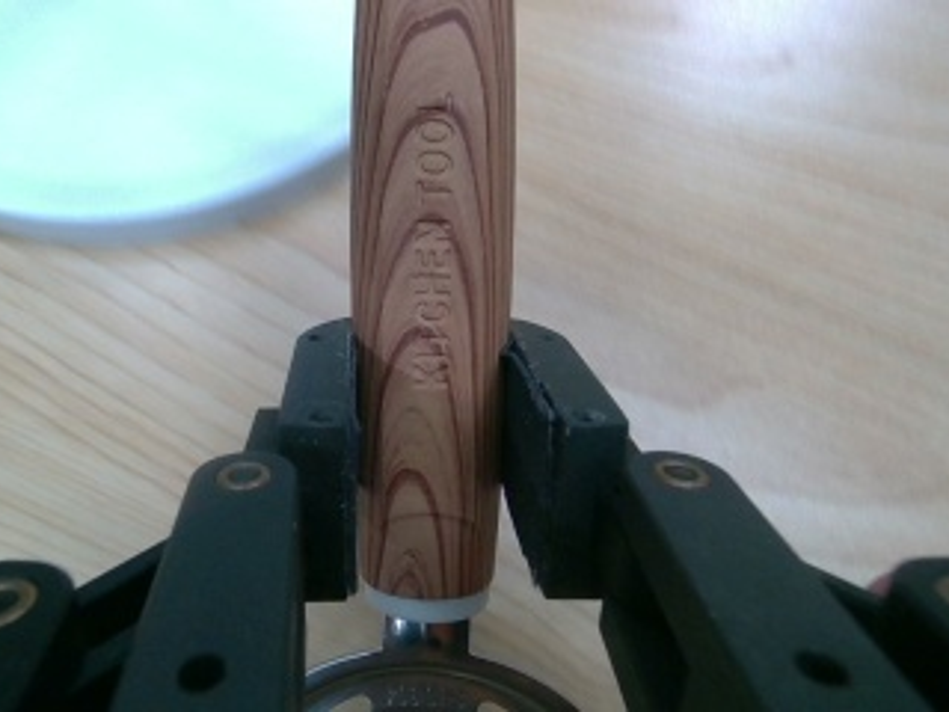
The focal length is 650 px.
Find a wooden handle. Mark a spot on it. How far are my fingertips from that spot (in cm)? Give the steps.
Where the fingertips would meet: pixel (440, 393), depth ≈ 11.2 cm
Wooden handle: pixel (431, 114), depth ≈ 8.5 cm
Ahead = object depth − fingertip depth = 8.5 − 11.2 = -2.7 cm
Right of the fingertips ≈ -0.3 cm
Down from the fingertips ≈ -3.8 cm
Total distance = √(ahead² + right² + down²) = √((-2.7)² + (-0.3)² + (-3.8)²) = 4.7 cm
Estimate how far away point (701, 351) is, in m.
0.16
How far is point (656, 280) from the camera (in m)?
0.16
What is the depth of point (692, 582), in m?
0.06
